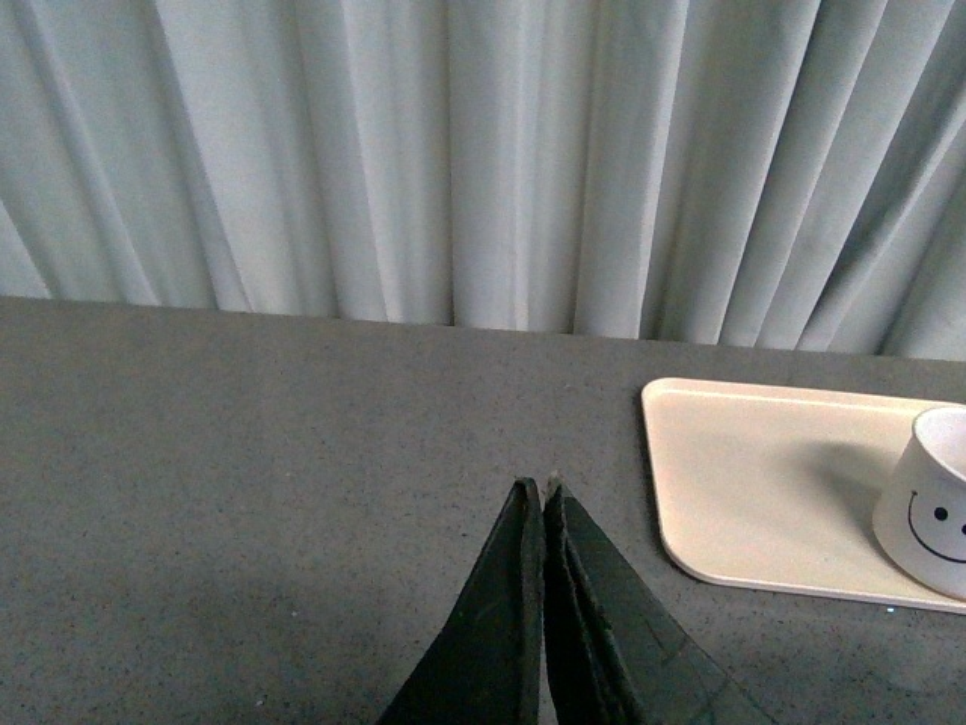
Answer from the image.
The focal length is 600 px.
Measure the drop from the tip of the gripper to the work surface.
The fingertips are 22.7 cm off the work surface.

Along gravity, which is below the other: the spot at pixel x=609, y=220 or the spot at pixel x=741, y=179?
The one that's lower is the spot at pixel x=609, y=220.

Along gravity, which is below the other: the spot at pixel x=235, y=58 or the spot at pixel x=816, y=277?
The one that's lower is the spot at pixel x=816, y=277.

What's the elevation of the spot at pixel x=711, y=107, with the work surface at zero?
Measured up from the work surface, the spot at pixel x=711, y=107 is at 23.5 cm.

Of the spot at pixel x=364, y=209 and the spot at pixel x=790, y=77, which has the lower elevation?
Of the spot at pixel x=364, y=209 and the spot at pixel x=790, y=77, the spot at pixel x=364, y=209 is lower.

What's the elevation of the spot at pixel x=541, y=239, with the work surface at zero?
The spot at pixel x=541, y=239 is 10.2 cm above the work surface.

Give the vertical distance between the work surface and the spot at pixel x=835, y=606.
Relative to the work surface, the height of the spot at pixel x=835, y=606 is 0.0 cm.

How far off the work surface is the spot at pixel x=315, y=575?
The spot at pixel x=315, y=575 is 0.0 cm above the work surface.

